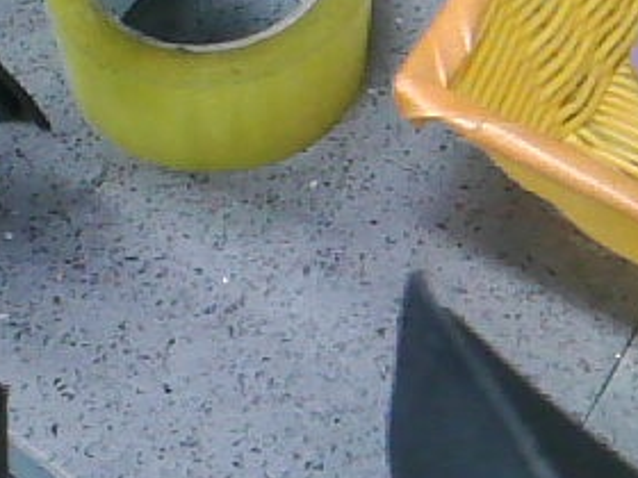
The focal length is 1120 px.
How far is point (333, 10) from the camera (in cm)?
35.3
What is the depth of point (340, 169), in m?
0.374
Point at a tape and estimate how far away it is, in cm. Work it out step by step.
Location: (244, 103)
Edges: (48, 7), (370, 7)
Apparent span = 370 − 48 = 322 px
Physical span ≈ 10.3 cm
Distance from the camera = focal length × physical span ÷ apparent span = 1120 × 10.3 ÷ 322 = 35.8 cm
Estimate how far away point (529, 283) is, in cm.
34.3
